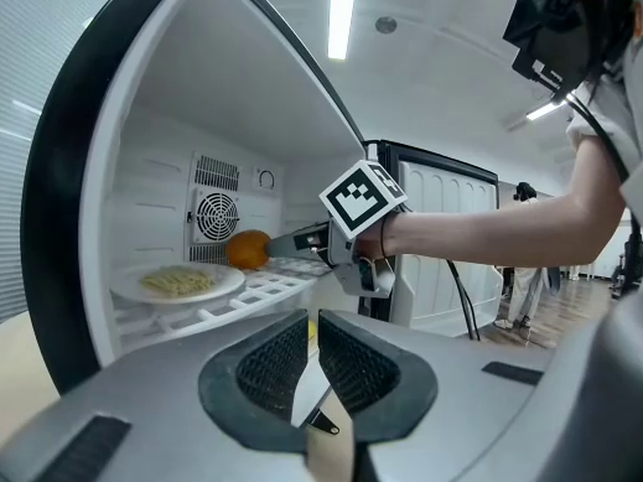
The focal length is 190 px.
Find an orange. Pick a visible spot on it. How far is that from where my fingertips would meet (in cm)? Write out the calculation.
Where the fingertips would meet: at (322, 301), depth ≈ 11.0 cm
Orange: at (245, 252), depth ≈ 26.5 cm
Ahead = object depth - fingertip depth = 26.5 - 11.0 = 15.5 cm
Right of the fingertips ≈ -10.2 cm
Down from the fingertips ≈ 0.1 cm
Straight-line distance = √(ahead² + right² + down²) = √(15.5² + (-10.2)² + 0.1²) = 18.6 cm
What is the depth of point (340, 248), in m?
0.217
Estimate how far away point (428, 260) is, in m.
0.357
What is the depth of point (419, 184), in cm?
35.7
